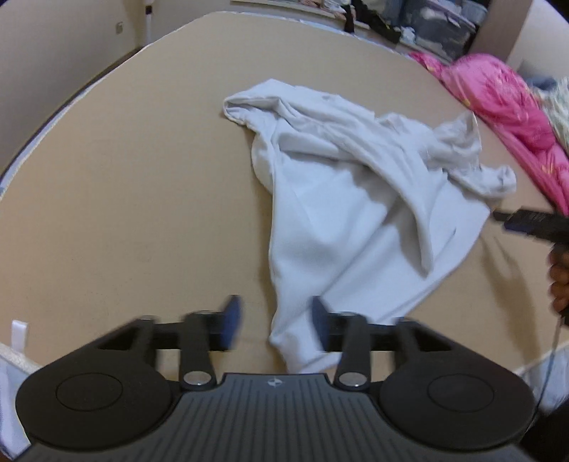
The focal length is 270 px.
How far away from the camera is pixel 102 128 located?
1.253ft

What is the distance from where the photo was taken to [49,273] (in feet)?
0.760

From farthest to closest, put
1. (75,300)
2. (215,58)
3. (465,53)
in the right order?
(465,53) > (215,58) > (75,300)

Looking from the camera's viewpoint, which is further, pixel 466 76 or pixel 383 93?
pixel 466 76

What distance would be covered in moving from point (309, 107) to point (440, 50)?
2411mm

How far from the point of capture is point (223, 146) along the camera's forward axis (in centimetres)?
39.4

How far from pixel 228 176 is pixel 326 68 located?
58.9cm

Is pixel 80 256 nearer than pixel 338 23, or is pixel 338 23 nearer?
pixel 80 256

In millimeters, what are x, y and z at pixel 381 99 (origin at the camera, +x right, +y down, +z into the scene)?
(291, -393, 635)

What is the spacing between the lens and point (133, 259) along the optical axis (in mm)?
263

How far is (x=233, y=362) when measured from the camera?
0.225 meters

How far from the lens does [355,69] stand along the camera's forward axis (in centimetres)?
74.8

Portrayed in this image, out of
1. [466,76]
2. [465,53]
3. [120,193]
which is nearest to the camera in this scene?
[120,193]

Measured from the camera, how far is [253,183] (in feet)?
1.168

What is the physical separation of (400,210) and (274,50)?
27.33 inches

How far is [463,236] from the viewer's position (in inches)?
14.59

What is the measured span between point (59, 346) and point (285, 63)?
811 millimetres

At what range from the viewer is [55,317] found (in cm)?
20.7

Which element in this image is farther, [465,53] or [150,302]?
[465,53]

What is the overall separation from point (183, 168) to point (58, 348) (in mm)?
282

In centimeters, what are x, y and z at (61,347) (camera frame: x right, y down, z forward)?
(-22.0, 10.9, 19.1)

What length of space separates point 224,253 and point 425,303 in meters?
0.256

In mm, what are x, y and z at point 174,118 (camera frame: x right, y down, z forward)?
(-182, -217, 419)
